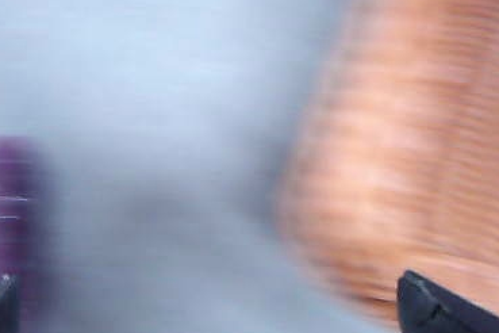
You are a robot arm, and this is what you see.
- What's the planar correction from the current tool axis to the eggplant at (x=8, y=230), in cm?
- It's 11.7 cm to the left and 8.6 cm down in the gripper's frame.
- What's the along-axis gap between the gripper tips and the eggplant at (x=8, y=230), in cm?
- 20.7 cm from the fingertips.
